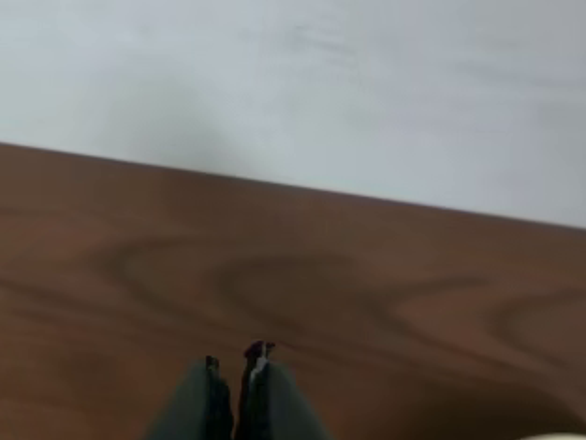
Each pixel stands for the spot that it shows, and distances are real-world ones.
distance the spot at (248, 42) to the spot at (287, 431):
14.4 inches
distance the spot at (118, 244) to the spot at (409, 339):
8.7 inches
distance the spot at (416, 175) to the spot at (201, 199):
6.9 inches
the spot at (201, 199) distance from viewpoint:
19.3 inches
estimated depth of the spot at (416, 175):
19.6 inches
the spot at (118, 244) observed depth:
17.7 inches
